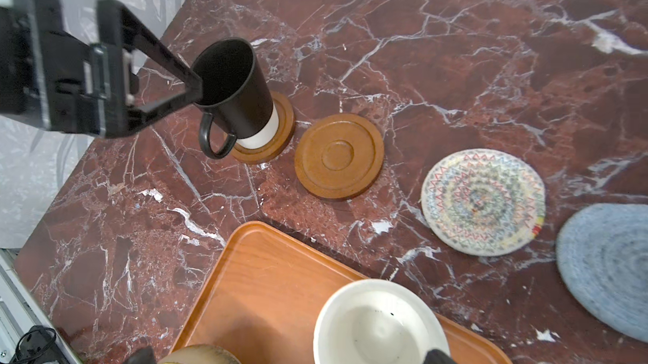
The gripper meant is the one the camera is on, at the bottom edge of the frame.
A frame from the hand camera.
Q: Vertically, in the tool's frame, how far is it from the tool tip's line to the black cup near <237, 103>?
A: 5.0 centimeters up.
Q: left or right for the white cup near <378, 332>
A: Right.
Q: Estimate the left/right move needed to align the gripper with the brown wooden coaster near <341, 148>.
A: 7.5 centimeters right.
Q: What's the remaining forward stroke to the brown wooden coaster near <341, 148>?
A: Approximately 27.1 centimeters.
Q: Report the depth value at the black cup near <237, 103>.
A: Approximately 29.1 centimeters.
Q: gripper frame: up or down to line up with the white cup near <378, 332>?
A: Down.
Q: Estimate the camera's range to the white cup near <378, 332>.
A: Approximately 26.1 centimeters.
